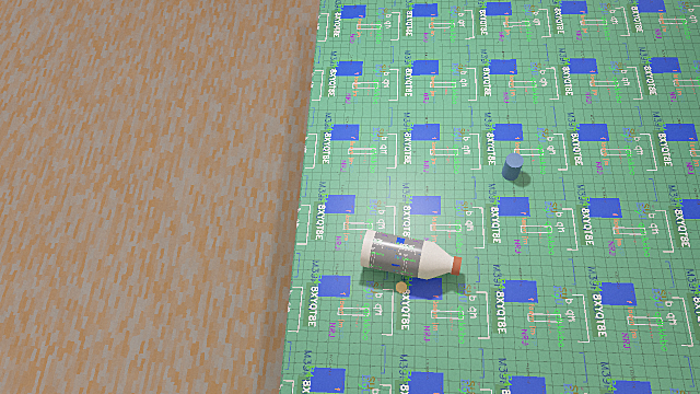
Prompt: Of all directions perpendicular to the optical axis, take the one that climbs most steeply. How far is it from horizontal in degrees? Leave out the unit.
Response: 27

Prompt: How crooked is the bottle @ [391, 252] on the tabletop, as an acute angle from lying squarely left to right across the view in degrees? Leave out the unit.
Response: 14

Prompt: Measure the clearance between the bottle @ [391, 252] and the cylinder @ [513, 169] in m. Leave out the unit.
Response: 0.183

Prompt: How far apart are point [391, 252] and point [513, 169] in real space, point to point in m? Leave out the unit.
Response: 0.264

